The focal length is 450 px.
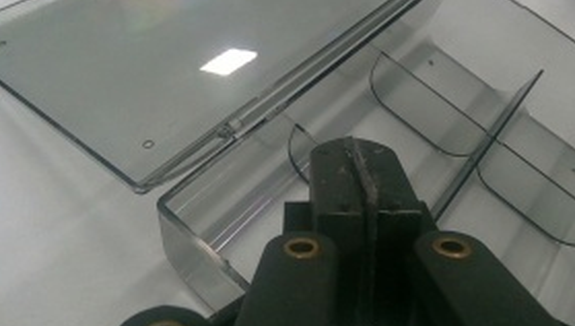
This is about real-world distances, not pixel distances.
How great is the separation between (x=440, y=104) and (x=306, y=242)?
16.6cm

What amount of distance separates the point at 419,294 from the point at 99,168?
0.132m

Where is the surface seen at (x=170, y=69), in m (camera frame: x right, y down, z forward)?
(-0.051, -0.041, 0.197)

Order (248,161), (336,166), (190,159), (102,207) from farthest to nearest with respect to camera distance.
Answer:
(248,161) → (102,207) → (190,159) → (336,166)

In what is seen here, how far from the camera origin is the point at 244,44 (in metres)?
0.214

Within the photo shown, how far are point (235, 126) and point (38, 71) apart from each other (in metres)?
0.101

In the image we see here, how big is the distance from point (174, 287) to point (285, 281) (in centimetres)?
9.4

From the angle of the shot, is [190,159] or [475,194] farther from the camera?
[475,194]

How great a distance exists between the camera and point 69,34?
0.195 metres

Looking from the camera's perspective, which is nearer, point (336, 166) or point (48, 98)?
point (336, 166)

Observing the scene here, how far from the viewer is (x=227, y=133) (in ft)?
0.428

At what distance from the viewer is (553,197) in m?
0.202

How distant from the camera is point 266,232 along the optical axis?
164mm

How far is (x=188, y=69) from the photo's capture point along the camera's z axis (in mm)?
199

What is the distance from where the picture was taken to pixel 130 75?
190mm

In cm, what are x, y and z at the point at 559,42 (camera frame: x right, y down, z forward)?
(12.2, -5.4, 19.7)

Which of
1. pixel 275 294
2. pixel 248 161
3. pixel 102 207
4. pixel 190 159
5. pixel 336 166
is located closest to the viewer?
pixel 275 294

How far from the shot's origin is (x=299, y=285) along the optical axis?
0.211ft

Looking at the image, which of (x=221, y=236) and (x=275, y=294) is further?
(x=221, y=236)

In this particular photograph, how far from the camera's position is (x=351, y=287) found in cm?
8.2

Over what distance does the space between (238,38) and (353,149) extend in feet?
0.425

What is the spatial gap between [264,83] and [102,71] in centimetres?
6.8

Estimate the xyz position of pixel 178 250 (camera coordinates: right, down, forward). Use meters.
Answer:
(-0.031, 0.025, 0.128)
